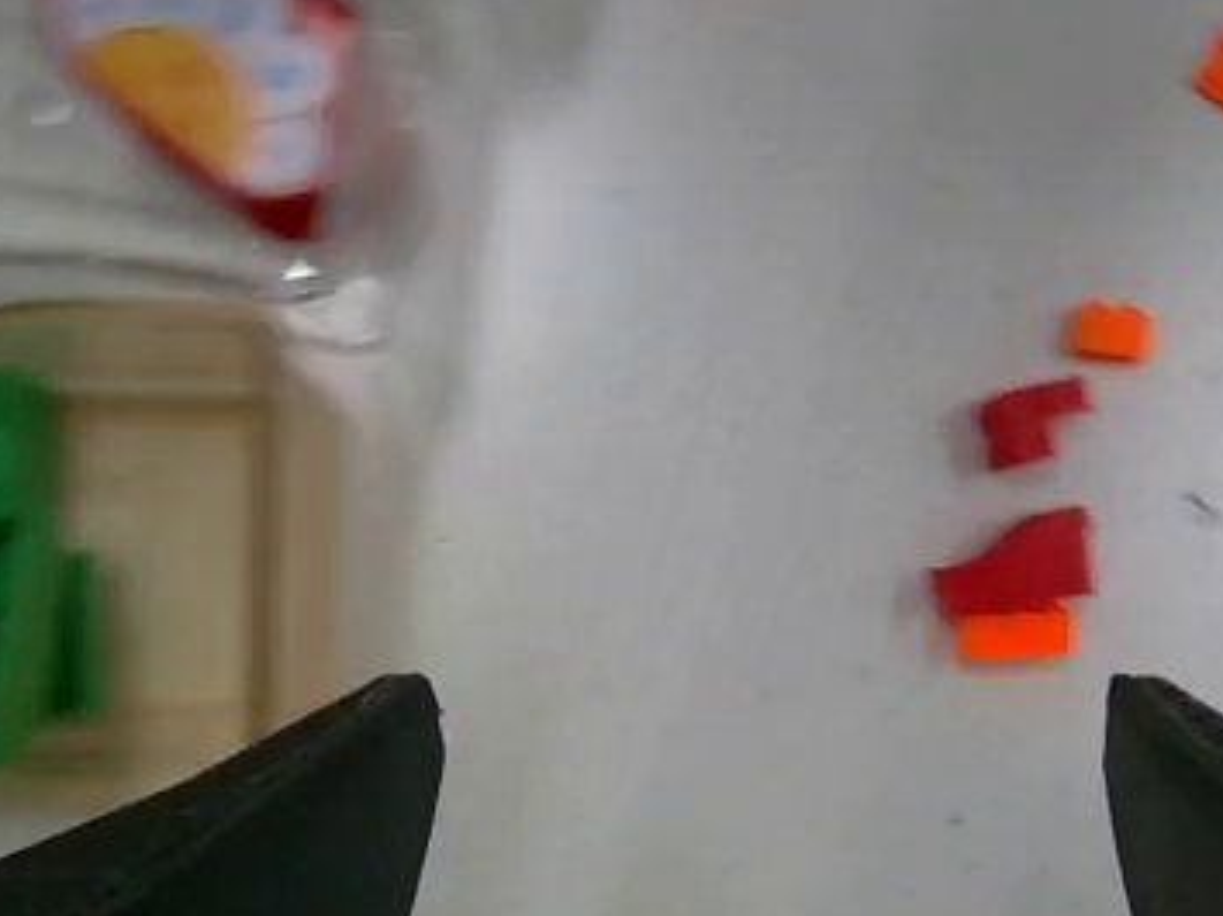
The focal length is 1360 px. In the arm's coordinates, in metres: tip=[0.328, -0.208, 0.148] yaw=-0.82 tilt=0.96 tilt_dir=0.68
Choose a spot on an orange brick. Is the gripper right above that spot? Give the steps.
Orange brick: at (993, 637)
Going straight down, the gripper lands at: (722, 680)
Offset right in the picture ~ 0.056 m
Offset up in the picture ~ 0.009 m
Picture right, in the arm's axes = (cos(yaw), sin(yaw)) = (cos(-0.82), sin(-0.82)) = (0.682, -0.731)
Picture up, in the arm's axes = (-sin(yaw), cos(yaw)) = (0.731, 0.682)
Move = offset right * picture right + offset up * picture up = 0.056 * (0.682, -0.731) + 0.009 * (0.731, 0.682) = (0.045, -0.035) m
Goal = tip + move = (0.328, -0.208) + (0.045, -0.035) = (0.373, -0.243) m
Length of the move = sqrt(0.045**2 + (-0.035)**2) = 0.057 m
Lined up (within 0.02 m)? 0.057 >= 0.02, so no
